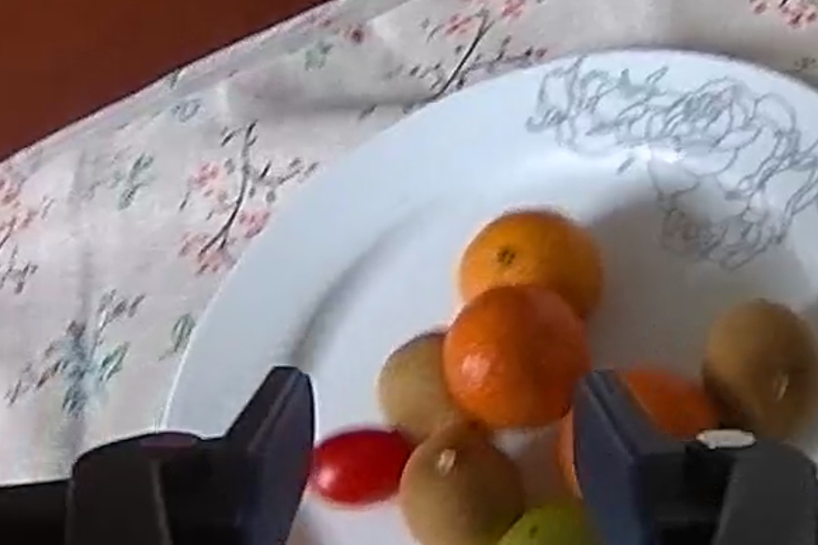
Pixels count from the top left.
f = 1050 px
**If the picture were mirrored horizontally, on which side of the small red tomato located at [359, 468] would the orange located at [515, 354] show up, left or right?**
left

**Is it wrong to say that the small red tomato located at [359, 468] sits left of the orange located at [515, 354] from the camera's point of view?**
no

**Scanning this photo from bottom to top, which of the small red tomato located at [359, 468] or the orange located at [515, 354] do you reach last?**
the orange

